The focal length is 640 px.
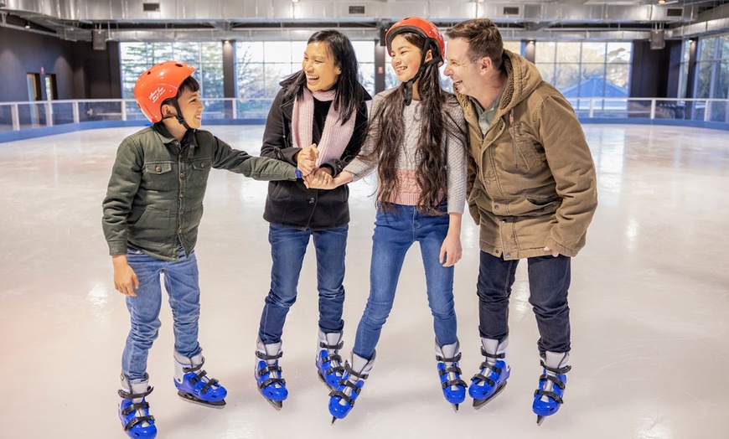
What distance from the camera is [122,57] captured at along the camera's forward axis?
23.4 metres

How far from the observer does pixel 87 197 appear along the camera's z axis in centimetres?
638

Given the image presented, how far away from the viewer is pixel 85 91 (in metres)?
23.0

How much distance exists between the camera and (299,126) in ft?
6.82

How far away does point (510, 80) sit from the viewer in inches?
73.5

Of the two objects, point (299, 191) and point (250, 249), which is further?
point (250, 249)

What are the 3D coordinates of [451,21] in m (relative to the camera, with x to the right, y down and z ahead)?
(2.54, -5.80, 18.67)

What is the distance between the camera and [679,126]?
1716 centimetres

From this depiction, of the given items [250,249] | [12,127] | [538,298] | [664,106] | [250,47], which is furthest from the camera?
[250,47]

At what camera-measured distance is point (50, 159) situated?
31.7 feet

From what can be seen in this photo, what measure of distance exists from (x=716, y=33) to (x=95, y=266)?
1949 centimetres

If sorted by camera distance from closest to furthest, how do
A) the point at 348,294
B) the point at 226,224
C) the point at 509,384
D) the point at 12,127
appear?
the point at 509,384 < the point at 348,294 < the point at 226,224 < the point at 12,127

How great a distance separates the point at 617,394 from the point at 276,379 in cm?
122

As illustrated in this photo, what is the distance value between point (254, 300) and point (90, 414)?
50.3 inches

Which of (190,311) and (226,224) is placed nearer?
(190,311)

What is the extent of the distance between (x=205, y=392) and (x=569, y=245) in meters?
1.28

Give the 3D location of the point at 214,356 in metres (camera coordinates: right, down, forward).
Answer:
(-0.62, 0.56, 2.62)

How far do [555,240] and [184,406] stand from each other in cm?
135

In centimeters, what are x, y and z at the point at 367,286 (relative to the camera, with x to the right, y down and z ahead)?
(2, 38, 360)

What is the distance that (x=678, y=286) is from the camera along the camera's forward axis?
3.59 metres

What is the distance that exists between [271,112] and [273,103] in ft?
0.13

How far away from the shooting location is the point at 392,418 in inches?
83.2

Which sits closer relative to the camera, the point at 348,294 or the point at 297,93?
the point at 297,93
